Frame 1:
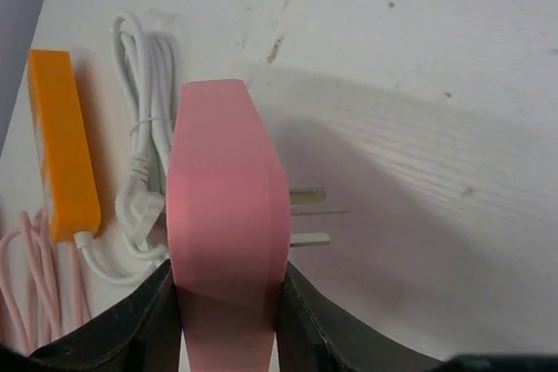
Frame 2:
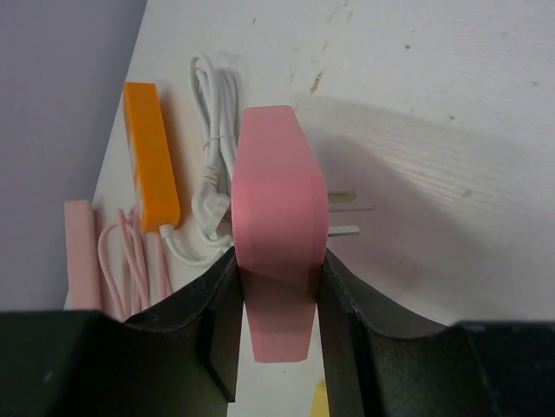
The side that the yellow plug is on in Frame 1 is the left.
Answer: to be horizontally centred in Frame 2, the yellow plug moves right.
